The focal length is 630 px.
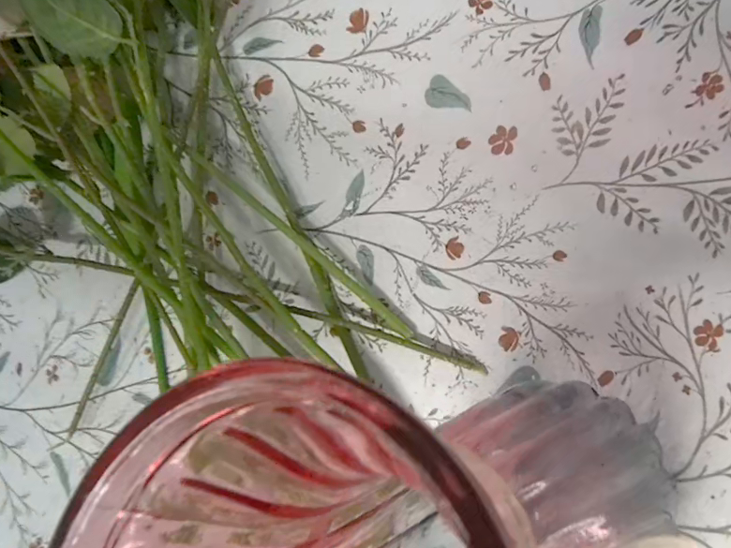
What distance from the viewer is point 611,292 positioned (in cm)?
28.8

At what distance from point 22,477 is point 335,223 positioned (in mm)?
269

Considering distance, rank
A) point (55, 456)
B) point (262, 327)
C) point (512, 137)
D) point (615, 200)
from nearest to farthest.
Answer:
point (615, 200) → point (512, 137) → point (262, 327) → point (55, 456)

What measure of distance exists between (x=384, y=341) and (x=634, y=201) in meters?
0.150

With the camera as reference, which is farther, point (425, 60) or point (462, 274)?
point (425, 60)

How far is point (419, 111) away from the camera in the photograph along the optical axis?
36.3 centimetres

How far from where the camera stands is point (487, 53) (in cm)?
34.6

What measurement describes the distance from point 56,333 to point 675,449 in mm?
406

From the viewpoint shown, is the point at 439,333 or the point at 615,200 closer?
the point at 615,200

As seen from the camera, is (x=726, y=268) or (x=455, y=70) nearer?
(x=726, y=268)

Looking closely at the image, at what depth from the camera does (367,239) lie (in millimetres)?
368

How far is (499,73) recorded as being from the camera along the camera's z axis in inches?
13.40

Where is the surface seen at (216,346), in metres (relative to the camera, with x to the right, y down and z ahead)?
(-0.077, 0.038, 0.379)

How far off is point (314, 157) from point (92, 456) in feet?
0.739

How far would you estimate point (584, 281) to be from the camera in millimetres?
296

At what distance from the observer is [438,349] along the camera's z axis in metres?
0.332

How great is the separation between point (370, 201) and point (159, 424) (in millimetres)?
255

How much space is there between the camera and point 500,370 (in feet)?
1.022

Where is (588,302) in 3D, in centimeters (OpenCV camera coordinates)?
(10.9, 1.3, 29.3)

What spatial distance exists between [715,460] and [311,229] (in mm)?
249

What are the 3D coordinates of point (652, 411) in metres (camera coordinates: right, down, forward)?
(0.131, 0.060, 0.269)

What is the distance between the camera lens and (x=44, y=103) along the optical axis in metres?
0.440

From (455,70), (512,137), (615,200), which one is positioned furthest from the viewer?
(455,70)
